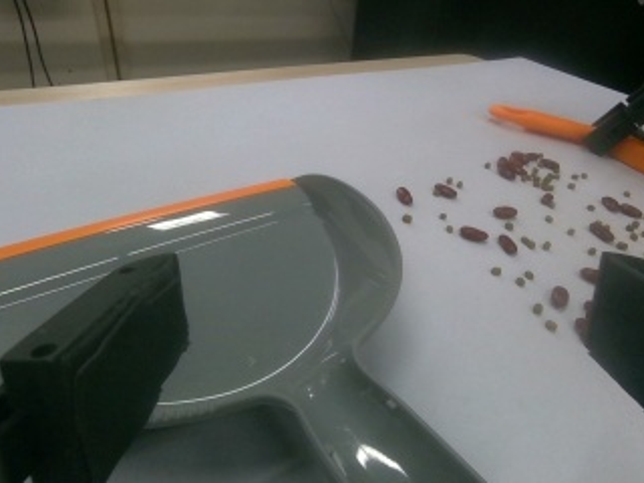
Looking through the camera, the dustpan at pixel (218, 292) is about 7.8 in away.
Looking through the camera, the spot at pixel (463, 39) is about 48.6 in away.
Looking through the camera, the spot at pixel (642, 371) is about 3.0 in away.
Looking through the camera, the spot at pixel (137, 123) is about 13.0 in away.
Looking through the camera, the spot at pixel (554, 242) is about 10.2 in away.
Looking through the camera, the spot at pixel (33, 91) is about 15.8 in away.
